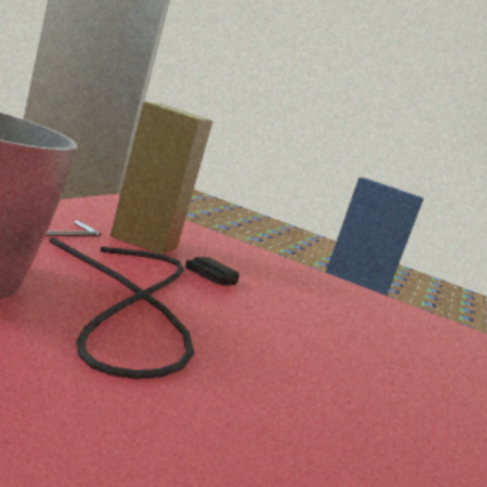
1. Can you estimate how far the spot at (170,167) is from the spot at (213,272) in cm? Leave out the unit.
8.9
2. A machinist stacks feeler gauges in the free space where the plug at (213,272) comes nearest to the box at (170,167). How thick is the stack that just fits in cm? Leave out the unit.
2.7
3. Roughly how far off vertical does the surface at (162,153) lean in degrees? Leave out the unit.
0
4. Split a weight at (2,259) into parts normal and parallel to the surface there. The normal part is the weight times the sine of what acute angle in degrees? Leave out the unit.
12
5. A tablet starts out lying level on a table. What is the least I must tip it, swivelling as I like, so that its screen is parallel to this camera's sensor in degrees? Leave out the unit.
78
